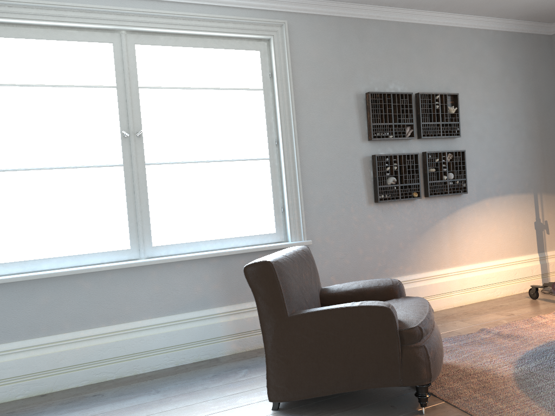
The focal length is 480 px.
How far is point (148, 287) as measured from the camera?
3.41 meters

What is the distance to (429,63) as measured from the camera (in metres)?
4.49

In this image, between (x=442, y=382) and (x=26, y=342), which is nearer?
(x=442, y=382)

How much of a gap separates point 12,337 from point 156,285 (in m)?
0.94

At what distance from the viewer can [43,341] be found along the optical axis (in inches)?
123

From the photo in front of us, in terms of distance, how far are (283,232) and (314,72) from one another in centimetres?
136

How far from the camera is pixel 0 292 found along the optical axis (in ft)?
10.0

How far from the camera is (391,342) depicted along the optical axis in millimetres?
2290

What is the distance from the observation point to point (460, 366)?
9.40 feet

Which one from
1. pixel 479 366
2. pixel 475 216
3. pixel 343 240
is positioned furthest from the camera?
pixel 475 216

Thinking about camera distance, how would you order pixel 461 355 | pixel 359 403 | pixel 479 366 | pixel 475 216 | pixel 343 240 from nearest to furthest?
pixel 359 403, pixel 479 366, pixel 461 355, pixel 343 240, pixel 475 216

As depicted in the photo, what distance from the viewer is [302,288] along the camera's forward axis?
2.71 meters

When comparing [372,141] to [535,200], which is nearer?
[372,141]

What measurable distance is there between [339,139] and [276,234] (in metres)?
0.98

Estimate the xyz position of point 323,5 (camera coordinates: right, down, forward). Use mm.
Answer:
(387, -1666, 4018)

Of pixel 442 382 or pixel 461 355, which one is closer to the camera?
pixel 442 382

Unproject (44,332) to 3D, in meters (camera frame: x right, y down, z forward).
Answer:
(-1.52, 0.84, 3.14)

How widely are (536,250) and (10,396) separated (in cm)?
481

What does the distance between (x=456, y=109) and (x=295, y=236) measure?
2007 mm

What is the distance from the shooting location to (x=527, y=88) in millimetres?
4989

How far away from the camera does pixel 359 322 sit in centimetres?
233

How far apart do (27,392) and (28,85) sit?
6.54 feet

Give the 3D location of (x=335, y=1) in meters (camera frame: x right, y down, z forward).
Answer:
(0.49, -1.70, 4.02)
